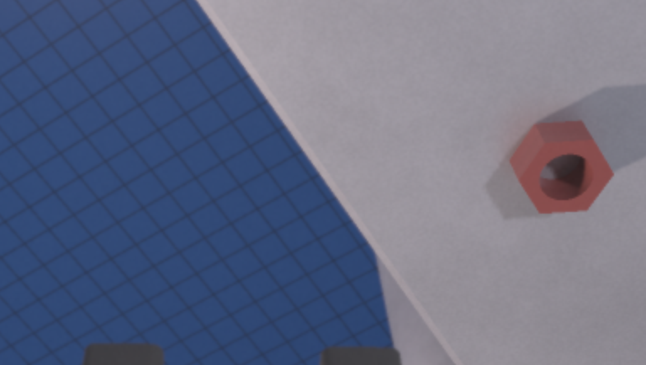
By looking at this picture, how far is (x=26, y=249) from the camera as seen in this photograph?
121.7 cm

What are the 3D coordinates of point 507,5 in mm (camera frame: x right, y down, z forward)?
(34, -33, 207)

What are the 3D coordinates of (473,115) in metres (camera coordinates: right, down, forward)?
(0.030, -0.013, 0.218)

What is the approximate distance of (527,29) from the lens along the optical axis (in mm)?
210

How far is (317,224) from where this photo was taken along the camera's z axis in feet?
4.024

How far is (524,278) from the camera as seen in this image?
0.239 metres

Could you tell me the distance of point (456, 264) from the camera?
0.236 m

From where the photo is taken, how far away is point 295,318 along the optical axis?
1.290m

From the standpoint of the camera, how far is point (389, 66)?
21.1 centimetres

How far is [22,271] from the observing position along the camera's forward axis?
1.231 m
